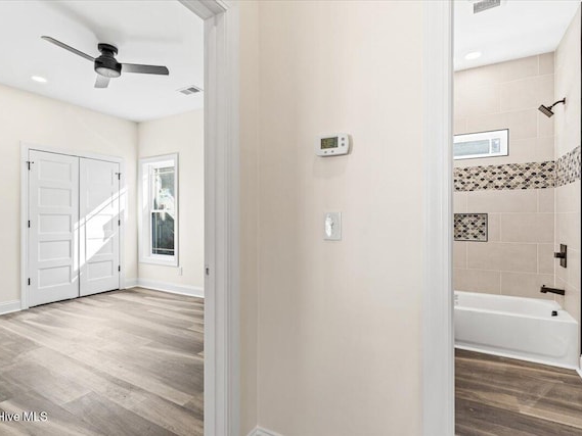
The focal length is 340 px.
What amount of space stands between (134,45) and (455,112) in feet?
11.1

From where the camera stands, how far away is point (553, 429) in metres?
1.89

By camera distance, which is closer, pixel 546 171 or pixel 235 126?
pixel 235 126

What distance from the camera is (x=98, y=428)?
1.86 metres

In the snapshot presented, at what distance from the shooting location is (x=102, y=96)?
14.4 ft

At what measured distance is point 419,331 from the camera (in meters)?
1.34

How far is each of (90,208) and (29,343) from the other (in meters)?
2.35

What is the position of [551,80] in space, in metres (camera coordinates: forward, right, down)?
(3.39, 2.55, -1.35)

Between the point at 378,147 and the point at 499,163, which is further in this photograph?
the point at 499,163

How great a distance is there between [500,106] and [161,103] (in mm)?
4191

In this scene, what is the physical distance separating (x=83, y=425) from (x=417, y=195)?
2.17 meters

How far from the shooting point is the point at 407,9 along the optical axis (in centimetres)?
136

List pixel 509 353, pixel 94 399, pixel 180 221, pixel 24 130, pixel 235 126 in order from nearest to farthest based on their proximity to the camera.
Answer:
pixel 235 126
pixel 94 399
pixel 509 353
pixel 24 130
pixel 180 221

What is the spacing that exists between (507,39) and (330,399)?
135 inches

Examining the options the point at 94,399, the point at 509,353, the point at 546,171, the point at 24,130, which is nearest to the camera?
the point at 94,399

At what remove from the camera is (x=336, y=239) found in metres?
1.51

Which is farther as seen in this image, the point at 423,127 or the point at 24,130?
the point at 24,130

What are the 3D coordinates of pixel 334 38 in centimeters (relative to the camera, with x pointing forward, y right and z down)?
(152, 20, -81)

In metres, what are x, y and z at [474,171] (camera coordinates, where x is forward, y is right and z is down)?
(3.73, 1.98, -0.51)

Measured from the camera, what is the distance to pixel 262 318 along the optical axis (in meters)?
1.70

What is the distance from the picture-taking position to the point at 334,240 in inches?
59.7

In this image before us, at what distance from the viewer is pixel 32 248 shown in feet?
13.9

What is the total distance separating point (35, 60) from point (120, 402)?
338 cm
